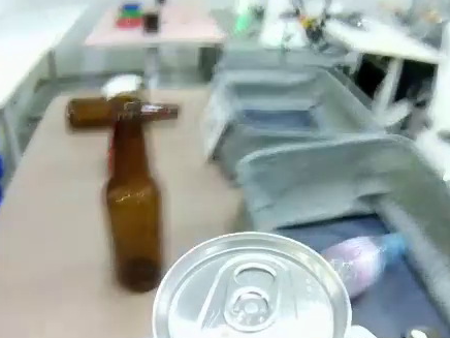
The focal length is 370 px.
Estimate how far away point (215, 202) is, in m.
0.482
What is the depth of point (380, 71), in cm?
187.9
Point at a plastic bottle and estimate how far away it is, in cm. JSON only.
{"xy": [361, 258], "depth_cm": 34.1}
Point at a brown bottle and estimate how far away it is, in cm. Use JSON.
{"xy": [131, 189], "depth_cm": 29.0}
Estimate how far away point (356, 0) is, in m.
2.718
